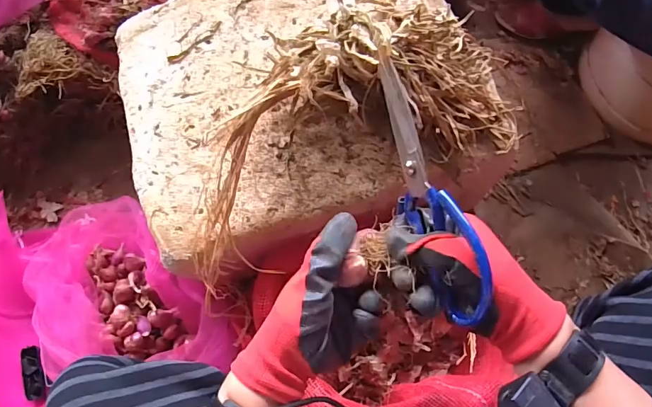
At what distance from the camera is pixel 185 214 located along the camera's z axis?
1.582 ft

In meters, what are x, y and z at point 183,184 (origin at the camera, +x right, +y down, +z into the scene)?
(-0.167, -0.025, 0.493)

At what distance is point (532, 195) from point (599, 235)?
166mm

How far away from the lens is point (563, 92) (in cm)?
84.3

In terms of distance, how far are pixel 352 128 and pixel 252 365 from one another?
28.6cm

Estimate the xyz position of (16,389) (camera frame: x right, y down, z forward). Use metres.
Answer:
(-0.650, 0.370, 0.679)

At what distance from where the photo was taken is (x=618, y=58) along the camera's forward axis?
0.745 meters

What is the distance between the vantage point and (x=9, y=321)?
71.1 cm

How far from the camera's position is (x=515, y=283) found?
0.934 feet

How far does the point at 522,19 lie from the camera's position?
891 millimetres

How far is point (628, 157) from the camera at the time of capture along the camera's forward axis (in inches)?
31.65

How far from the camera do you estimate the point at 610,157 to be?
799 mm

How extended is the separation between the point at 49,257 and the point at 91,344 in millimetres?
161

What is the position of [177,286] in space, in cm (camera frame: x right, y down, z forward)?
(-21.8, 11.9, 60.4)

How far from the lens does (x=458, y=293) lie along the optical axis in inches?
12.23

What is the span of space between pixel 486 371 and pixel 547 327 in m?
0.205
